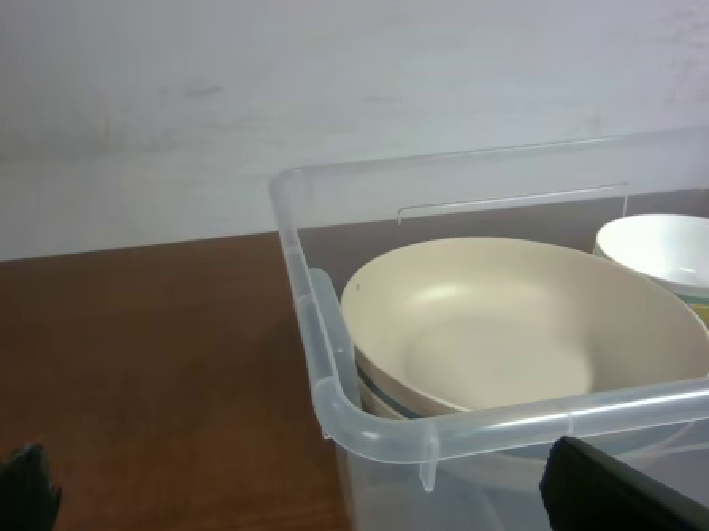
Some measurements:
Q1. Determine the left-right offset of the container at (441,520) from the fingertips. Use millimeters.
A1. Best guess: 69 millimeters to the right.

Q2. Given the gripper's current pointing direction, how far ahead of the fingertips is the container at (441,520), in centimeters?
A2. Roughly 10.7 centimeters.

